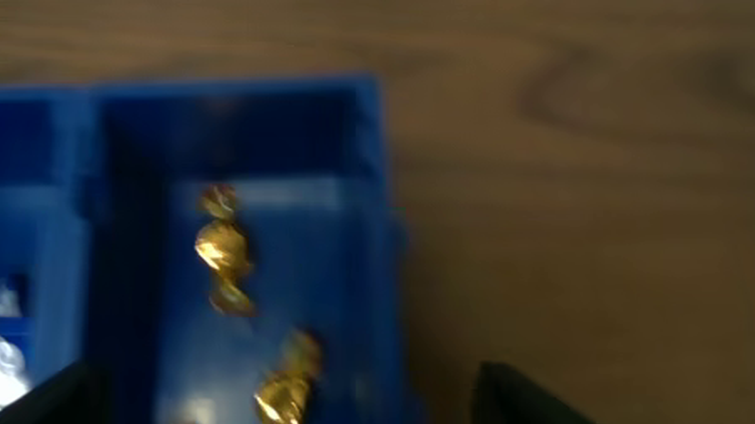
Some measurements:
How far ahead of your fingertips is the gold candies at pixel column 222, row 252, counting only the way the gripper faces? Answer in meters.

0.122 m

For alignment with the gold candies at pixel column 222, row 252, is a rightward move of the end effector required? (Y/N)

N

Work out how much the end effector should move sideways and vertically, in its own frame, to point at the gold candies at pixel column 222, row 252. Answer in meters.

0.036 m to the left; 0.060 m down

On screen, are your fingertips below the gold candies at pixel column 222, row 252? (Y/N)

Y

